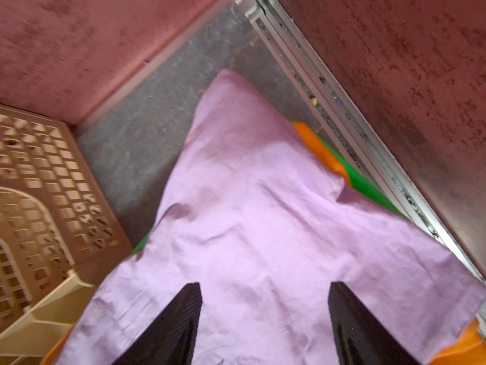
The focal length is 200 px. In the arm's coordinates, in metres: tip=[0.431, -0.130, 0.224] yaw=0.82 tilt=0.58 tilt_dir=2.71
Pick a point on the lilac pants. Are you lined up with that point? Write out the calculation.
Lilac pants: pixel (258, 221)
Going straight down, the gripper lands at: (283, 249)
Gap right in the image: about -0.021 m
Gap up in the image: about 0.023 m
Image right, in the arm's axes = (cos(yaw), sin(yaw)) = (cos(0.82), sin(0.82)) = (0.682, 0.731)
Image up, in the arm's axes = (-sin(yaw), cos(yaw)) = (-0.731, 0.682)
Move = gap right * image right + gap up * image up = -0.021 * (0.682, 0.731) + 0.023 * (-0.731, 0.682) = (-0.031, 0.000) m
New position = tip + move = (0.431, -0.130) + (-0.031, 0.000) = (0.400, -0.130) m
Length of the move = sqrt((-0.031)^2 + 0.000^2) = 0.031 m
Lined up (within 0.02 m)? 0.031 >= 0.02, so no
